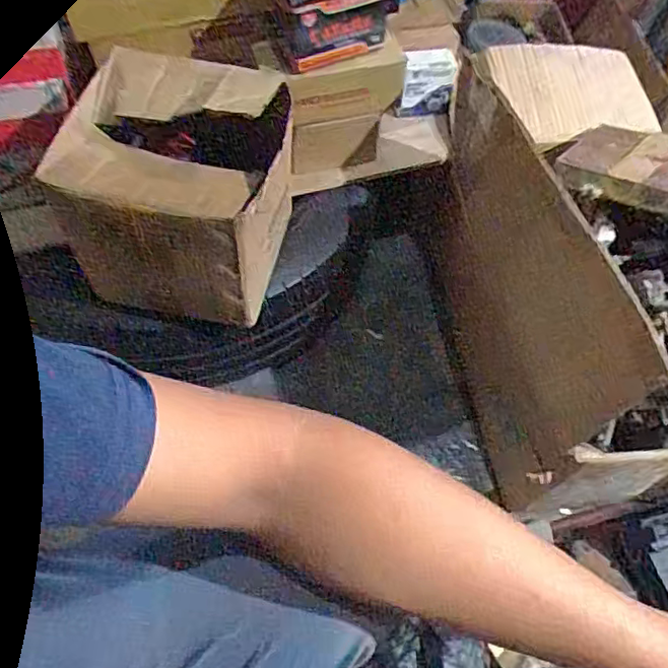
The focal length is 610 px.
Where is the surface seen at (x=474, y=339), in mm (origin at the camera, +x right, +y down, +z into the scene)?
(187, 7, 809)

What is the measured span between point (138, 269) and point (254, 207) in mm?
170

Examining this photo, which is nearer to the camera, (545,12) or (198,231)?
(198,231)

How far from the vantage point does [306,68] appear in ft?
2.42

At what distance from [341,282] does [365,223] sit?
92 mm

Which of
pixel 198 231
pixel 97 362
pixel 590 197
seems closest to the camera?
pixel 97 362

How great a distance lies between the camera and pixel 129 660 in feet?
1.24

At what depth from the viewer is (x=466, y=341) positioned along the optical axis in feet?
2.66

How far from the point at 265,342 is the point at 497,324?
30.5 centimetres

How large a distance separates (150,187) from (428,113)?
1.651ft

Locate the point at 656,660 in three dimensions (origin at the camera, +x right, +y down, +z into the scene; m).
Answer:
(0.157, 0.159, 0.297)

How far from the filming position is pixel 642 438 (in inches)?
28.67

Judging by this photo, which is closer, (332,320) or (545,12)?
(332,320)

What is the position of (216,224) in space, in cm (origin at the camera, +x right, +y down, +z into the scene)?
(-10.8, -10.1, 56.2)

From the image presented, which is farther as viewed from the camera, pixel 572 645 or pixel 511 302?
pixel 511 302

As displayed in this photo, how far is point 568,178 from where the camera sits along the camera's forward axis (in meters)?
0.80

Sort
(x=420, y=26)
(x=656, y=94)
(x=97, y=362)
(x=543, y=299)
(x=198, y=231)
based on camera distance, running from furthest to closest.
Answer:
(x=656, y=94), (x=420, y=26), (x=543, y=299), (x=198, y=231), (x=97, y=362)

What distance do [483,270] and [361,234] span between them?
0.567 feet

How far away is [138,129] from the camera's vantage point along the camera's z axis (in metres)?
0.62

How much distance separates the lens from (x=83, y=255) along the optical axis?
0.67m

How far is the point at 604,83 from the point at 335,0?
0.53m

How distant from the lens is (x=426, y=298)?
820mm

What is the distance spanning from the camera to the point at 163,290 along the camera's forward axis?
68.6 centimetres
